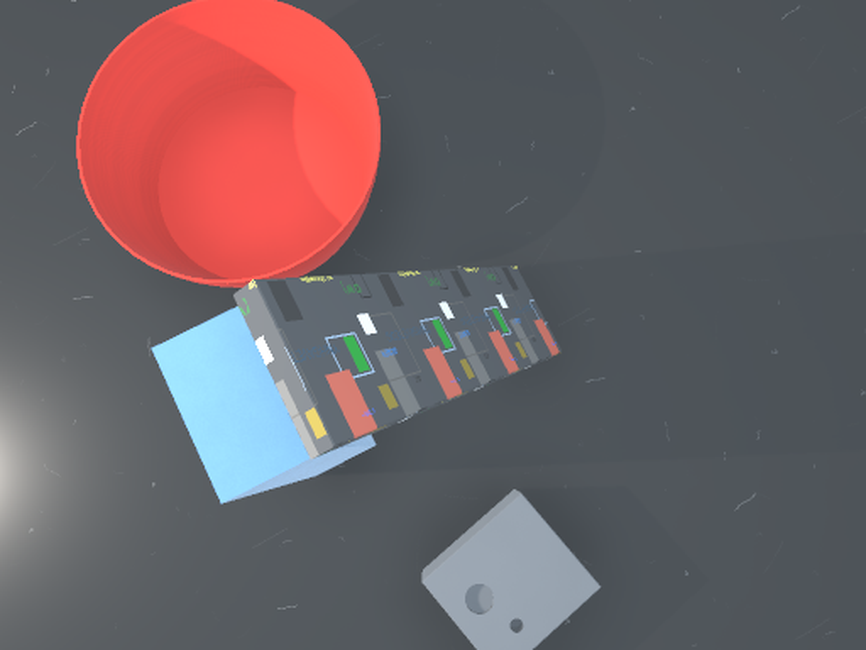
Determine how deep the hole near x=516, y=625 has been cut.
1.1 centimeters.
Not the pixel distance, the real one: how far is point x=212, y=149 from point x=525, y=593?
31.4 centimeters.
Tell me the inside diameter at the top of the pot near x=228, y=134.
15.3 centimeters.
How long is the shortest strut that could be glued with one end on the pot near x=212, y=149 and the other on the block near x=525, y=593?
16.2 centimeters.
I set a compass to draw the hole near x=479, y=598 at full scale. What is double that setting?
1.5 centimeters.
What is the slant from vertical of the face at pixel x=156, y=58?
10 degrees.
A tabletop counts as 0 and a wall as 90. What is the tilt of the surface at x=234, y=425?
0 degrees.
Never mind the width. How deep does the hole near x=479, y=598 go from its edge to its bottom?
0.4 centimeters.
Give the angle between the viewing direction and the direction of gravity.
9 degrees.
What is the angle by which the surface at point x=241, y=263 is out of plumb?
90 degrees.
